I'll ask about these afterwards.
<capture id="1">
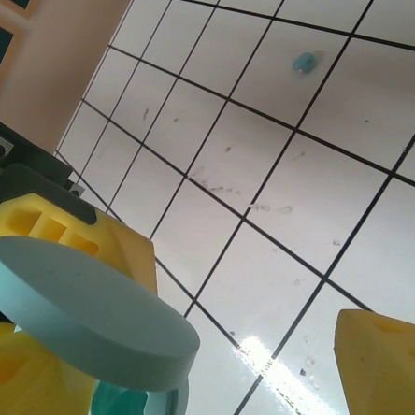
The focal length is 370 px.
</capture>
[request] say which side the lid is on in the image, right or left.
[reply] Left
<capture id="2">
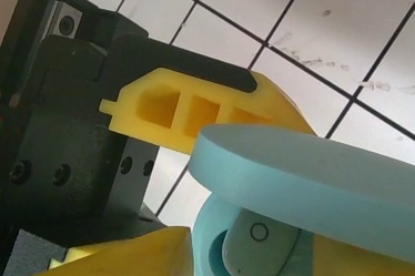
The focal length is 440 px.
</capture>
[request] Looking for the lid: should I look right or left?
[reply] Right
